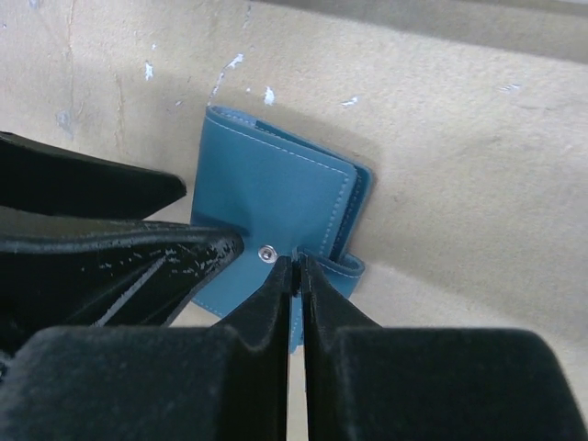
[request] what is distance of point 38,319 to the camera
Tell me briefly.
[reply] Looking through the camera, point 38,319 is about 4 in away.
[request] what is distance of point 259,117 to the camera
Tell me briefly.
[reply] Looking through the camera, point 259,117 is about 6 in away.
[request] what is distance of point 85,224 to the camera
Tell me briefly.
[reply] Looking through the camera, point 85,224 is about 4 in away.
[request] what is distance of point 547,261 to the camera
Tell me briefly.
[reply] Looking through the camera, point 547,261 is about 5 in away.
